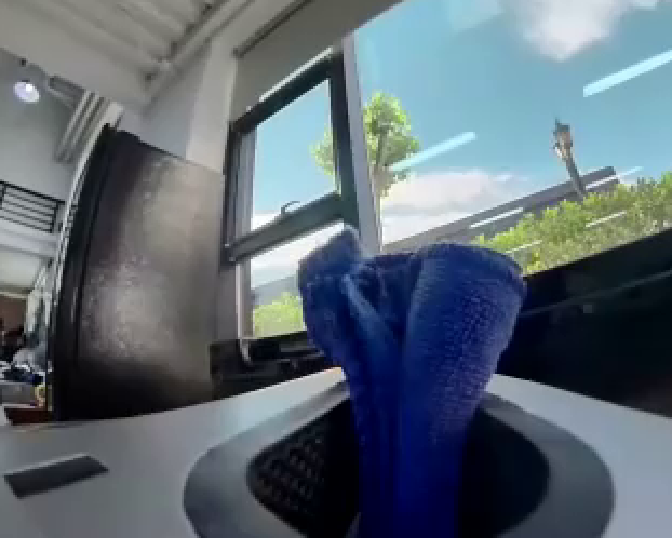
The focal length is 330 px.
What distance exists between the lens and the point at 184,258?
91.8 centimetres

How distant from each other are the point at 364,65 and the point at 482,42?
23.79 inches

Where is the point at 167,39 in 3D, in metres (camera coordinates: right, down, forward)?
(-1.508, -1.815, 2.238)

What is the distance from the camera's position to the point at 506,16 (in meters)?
0.944

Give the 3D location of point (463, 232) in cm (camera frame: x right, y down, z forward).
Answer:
(42.0, -11.4, 101.8)

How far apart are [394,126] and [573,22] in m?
0.839

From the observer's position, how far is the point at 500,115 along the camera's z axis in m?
0.956

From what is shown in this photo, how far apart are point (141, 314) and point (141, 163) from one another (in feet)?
1.330

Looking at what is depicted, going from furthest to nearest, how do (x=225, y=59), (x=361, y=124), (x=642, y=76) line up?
(x=225, y=59) → (x=361, y=124) → (x=642, y=76)

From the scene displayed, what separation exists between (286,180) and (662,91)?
1.657 m

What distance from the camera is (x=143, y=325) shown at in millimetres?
802

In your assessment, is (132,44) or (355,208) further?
(132,44)

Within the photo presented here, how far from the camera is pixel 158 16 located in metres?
2.006

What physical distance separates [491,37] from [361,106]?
644mm

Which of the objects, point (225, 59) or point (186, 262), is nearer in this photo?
point (186, 262)

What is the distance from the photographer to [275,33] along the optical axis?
184.9 centimetres

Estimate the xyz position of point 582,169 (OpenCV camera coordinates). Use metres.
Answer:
(0.753, -0.285, 0.788)

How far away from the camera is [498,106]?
3.154 ft

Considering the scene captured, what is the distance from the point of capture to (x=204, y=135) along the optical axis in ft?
6.106

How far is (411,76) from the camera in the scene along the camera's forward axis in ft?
3.956

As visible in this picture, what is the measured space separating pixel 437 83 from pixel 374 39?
52.2 centimetres

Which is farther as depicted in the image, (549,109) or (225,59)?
(225,59)

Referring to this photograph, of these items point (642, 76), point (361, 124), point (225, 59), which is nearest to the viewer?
point (642, 76)
